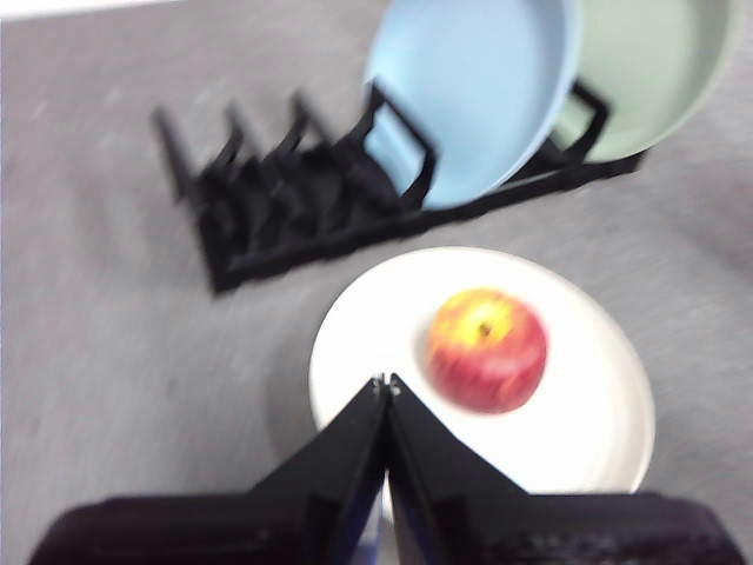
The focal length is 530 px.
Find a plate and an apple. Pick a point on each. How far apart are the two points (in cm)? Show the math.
Plate: pixel (581, 436), depth ≈ 31.6 cm
Apple: pixel (487, 340), depth ≈ 30.2 cm
Offset across the image ≈ 8.2 cm
Depth offset = 31.6 - 30.2 = 1.4 cm
Straight-line distance = √(offset across the image² + depth offset²) = √(8.2² + 1.4²) = 8.3 cm
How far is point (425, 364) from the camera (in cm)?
34.5
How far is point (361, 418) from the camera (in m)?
0.105
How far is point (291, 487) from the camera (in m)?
0.080
